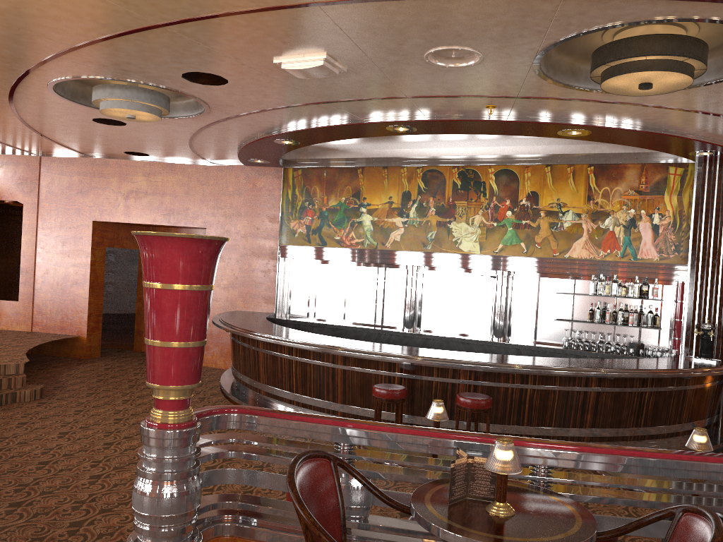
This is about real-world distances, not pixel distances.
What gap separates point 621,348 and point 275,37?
20.2 ft

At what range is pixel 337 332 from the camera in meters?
10.1

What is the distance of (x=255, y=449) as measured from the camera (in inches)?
112

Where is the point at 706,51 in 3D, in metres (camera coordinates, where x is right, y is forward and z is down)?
(2.44, 4.43, -1.62)

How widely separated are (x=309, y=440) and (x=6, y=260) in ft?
46.3

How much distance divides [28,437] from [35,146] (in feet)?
19.7

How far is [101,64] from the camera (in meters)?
5.62

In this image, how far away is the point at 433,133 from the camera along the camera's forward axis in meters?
7.33

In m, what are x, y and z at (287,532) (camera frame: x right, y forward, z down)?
(-0.32, 2.71, 1.09)

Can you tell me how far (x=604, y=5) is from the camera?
3782mm

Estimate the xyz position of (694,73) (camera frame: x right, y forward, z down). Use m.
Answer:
(2.47, 4.65, -1.53)

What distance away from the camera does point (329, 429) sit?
2685 mm

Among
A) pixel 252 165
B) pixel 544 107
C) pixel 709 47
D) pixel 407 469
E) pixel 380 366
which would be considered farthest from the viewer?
pixel 252 165

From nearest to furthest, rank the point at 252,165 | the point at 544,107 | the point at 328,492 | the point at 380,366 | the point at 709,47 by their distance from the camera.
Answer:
the point at 328,492 → the point at 709,47 → the point at 544,107 → the point at 380,366 → the point at 252,165

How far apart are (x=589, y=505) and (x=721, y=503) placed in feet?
10.3

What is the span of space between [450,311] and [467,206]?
1.64m

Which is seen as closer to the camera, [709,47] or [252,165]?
[709,47]

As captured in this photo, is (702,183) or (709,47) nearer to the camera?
(709,47)

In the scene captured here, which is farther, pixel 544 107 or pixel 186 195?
pixel 186 195

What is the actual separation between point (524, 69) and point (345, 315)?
6.12 m

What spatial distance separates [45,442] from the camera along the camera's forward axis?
6.21 m

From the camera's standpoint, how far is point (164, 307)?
2.44 m

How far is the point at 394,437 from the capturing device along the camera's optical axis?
103 inches
